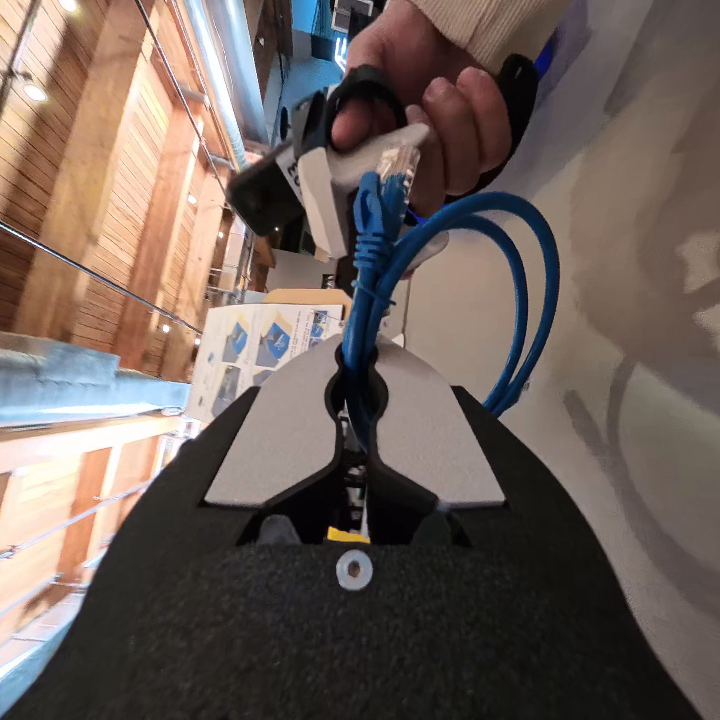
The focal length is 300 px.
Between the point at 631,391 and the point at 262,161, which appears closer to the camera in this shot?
the point at 631,391

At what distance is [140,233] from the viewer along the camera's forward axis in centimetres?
398.9

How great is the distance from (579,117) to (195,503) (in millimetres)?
322

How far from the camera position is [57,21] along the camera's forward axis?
254.2cm

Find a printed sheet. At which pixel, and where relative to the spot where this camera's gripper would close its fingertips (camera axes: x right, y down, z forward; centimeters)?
[253, 351], offset (-23.1, -0.9, 51.5)

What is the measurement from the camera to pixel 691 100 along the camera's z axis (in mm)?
145

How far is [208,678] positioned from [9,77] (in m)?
3.964

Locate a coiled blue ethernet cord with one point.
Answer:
(518, 272)

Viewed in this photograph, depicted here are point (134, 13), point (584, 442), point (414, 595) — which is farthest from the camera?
point (134, 13)

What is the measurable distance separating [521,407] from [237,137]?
6081 mm

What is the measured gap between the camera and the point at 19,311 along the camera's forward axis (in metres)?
2.569

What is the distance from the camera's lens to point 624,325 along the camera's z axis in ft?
0.522

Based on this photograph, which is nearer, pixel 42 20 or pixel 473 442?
pixel 473 442

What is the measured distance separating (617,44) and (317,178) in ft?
0.766

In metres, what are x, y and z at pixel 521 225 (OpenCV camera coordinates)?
(0.143, -0.119, 0.268)

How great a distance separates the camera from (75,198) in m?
2.741

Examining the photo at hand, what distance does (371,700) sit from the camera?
0.122ft

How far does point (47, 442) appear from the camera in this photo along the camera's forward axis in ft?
7.924

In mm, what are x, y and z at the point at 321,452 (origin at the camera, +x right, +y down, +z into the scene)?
(-9, 22, 73)
